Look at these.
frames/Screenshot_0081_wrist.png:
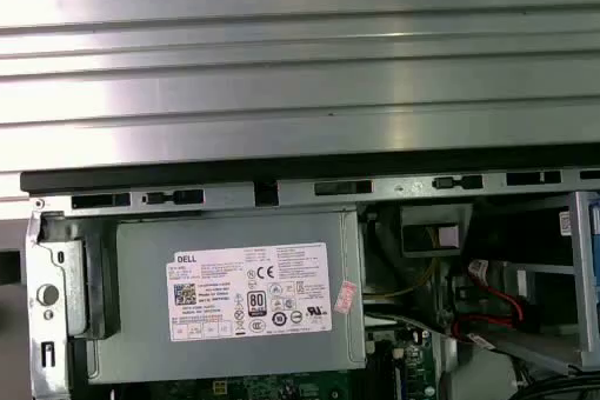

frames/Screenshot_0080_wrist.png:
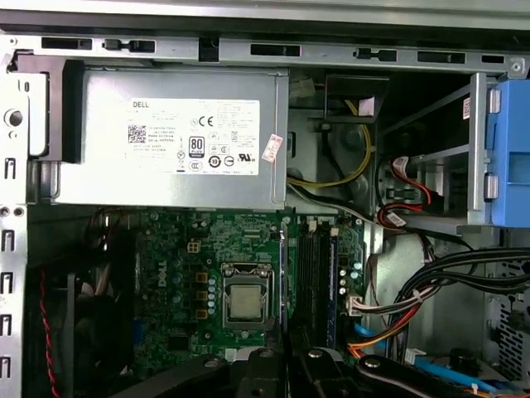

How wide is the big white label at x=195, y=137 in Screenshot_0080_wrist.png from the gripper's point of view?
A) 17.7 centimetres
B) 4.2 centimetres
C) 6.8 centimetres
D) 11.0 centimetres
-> B) 4.2 centimetres
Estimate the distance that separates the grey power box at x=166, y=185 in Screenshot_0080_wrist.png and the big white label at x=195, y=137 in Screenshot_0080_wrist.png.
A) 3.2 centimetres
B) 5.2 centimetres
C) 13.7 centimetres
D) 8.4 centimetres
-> A) 3.2 centimetres
